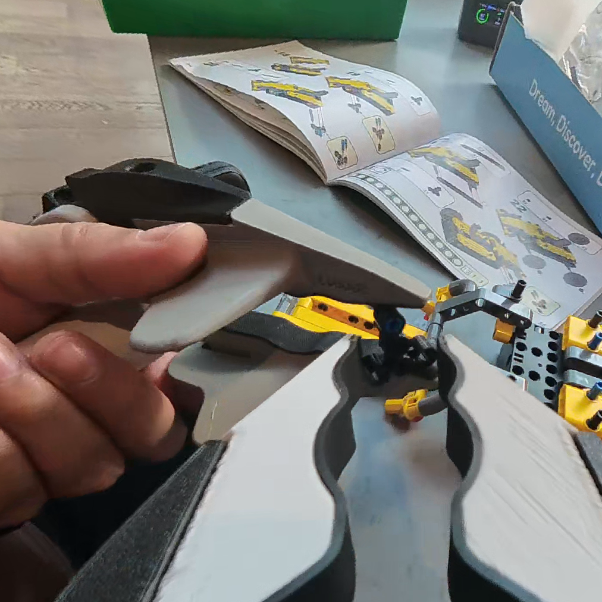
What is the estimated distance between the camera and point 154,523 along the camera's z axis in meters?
0.08

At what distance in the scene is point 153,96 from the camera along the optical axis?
1924 mm

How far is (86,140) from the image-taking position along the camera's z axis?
169.7cm

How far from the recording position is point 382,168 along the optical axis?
1.128 ft

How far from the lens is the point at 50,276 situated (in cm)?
15.5

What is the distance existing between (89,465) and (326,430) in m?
0.10

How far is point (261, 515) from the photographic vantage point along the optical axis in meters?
0.08

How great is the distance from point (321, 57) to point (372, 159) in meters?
0.15

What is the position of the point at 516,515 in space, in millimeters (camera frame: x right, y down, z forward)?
(35, 35, 67)

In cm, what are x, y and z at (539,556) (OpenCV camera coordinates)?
(3.5, 3.8, 6.0)

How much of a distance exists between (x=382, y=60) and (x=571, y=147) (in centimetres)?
21.7

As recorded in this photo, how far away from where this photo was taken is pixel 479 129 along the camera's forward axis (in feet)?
1.40

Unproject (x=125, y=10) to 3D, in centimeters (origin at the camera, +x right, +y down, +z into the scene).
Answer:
(-12.6, -21.8, 46.7)

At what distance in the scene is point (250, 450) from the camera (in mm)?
92

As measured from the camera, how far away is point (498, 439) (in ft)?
0.28
